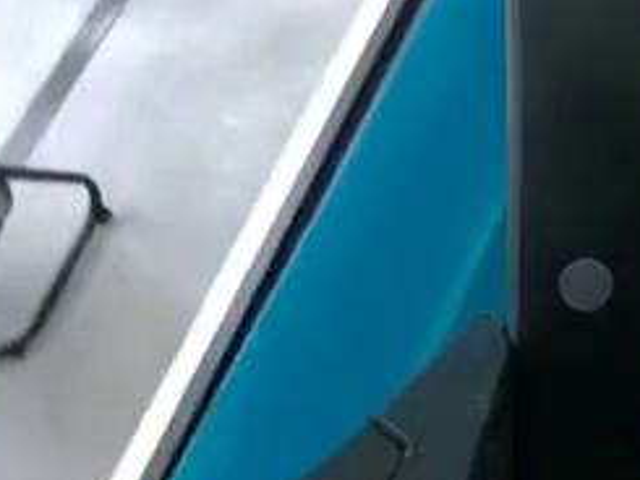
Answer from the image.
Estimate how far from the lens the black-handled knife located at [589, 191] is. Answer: 0.087 m
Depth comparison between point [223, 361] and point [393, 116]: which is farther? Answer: point [223, 361]
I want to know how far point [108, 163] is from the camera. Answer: 1.663 m
